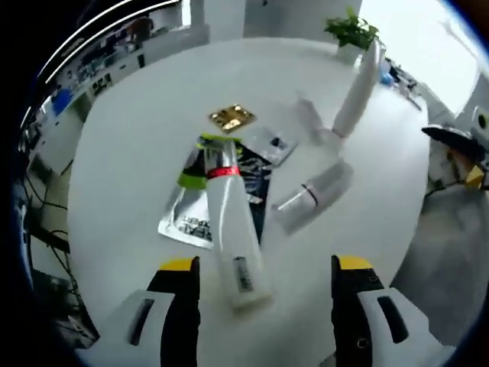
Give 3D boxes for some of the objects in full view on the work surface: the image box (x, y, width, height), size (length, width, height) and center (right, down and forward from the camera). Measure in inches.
clear plastic bottle: [272, 159, 81, 75]; [4.4, 1.4, 1.2]; [3.3, 0.5, 6.8] in

